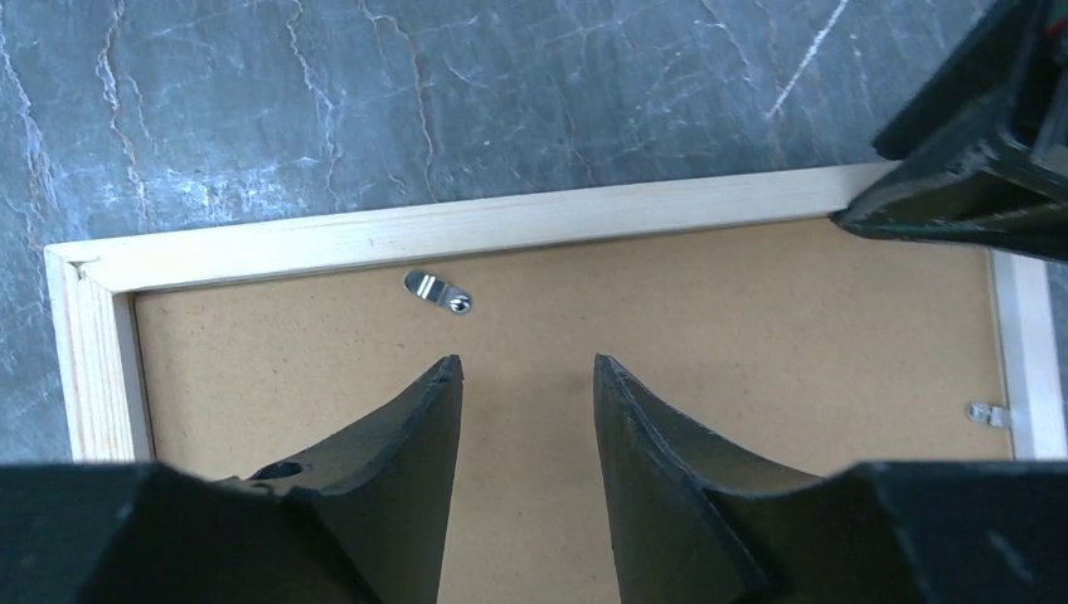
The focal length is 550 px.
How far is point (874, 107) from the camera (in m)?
0.22
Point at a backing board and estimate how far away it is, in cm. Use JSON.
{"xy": [810, 334], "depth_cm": 19.8}
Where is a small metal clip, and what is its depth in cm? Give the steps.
Position in the image: (432, 288)
Edges: (405, 276), (472, 307)
Size in the image = √((472 − 405)² + (307 − 276)²) = 74 px
Actual size ≈ 2.4 cm
Distance = focal length × actual size ÷ size in the image = 550 × 2.4 ÷ 74 = 17.8 cm
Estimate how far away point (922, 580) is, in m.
0.03
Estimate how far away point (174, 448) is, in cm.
16.5
